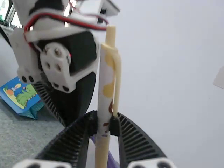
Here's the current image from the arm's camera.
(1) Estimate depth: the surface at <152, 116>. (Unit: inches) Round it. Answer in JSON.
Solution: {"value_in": 19}
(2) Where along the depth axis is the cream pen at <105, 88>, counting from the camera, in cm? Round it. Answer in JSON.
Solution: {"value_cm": 11}
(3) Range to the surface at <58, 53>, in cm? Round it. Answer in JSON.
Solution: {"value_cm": 14}
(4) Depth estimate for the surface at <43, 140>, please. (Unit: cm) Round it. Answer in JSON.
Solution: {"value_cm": 40}
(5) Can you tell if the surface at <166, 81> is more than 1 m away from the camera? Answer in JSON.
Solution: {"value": false}
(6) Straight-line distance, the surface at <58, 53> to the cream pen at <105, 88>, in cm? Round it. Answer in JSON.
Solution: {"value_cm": 6}
